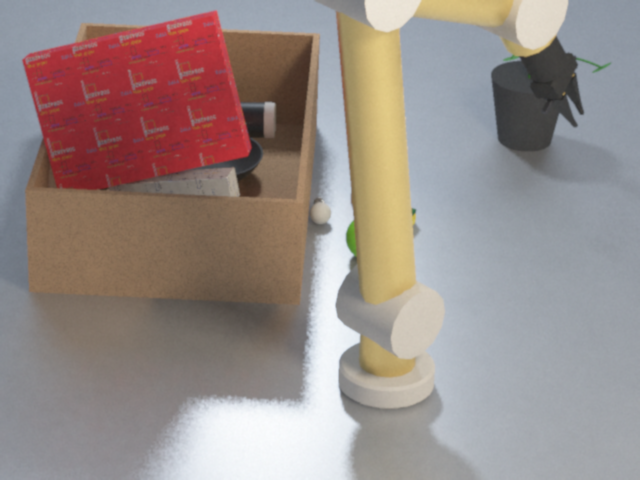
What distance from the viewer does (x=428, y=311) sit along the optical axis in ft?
9.796

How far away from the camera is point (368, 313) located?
2976 millimetres

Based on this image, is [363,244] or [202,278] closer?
[363,244]

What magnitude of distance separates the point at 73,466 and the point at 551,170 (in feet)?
3.691

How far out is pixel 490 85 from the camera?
3937 mm

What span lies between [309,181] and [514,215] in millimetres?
333

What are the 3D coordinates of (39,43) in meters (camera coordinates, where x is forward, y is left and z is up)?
(4.035, 0.512, 0.358)

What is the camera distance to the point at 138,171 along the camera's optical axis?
3.295 metres

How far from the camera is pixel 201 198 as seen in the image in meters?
3.175

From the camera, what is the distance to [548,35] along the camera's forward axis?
2975mm

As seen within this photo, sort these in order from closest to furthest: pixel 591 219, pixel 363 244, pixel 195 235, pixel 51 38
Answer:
pixel 363 244, pixel 195 235, pixel 591 219, pixel 51 38

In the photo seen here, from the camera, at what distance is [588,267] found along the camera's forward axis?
3378 mm

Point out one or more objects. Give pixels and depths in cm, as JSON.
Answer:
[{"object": "bulb", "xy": [320, 211], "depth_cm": 345.1}]

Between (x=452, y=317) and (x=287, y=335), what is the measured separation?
0.815 ft

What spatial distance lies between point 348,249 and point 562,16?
1.965ft

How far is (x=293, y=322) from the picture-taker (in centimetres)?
321.1

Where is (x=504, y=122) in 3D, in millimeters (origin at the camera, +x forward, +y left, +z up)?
(3698, -308, 196)

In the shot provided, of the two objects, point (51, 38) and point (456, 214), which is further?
point (51, 38)
